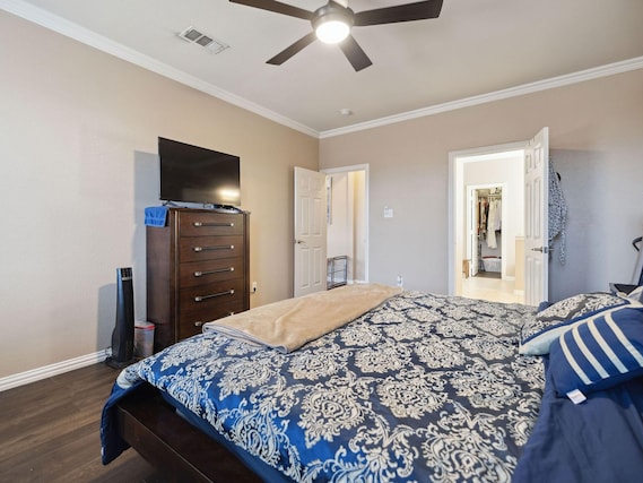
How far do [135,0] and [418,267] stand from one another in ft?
13.1

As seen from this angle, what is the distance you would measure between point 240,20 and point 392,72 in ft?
5.23

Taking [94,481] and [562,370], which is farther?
[94,481]

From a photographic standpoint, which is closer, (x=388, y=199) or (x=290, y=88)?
(x=290, y=88)

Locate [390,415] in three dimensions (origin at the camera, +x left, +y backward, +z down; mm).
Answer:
(-190, -867, 484)

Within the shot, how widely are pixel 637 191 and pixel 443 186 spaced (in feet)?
5.83

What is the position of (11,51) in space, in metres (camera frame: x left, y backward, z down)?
(2.20, -2.09, -1.35)

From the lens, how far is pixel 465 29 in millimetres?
2537

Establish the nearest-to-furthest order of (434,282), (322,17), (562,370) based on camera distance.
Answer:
1. (562,370)
2. (322,17)
3. (434,282)

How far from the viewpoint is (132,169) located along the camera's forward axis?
2747 millimetres

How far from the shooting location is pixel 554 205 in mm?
3207

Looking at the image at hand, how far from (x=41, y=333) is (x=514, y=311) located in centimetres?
332

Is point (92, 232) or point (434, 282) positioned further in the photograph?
point (434, 282)

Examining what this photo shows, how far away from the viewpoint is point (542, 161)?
118 inches

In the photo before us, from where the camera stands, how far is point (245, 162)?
389 centimetres

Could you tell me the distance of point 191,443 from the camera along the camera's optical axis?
42.1 inches

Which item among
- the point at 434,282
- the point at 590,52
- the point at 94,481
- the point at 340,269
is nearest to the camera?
the point at 94,481

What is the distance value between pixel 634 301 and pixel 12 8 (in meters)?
3.96

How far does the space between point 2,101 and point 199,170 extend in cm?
143

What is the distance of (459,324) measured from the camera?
165 cm

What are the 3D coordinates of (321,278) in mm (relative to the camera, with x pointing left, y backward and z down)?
(10, -5040, 611)

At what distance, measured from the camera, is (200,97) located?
333 cm

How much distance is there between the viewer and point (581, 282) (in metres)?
3.34
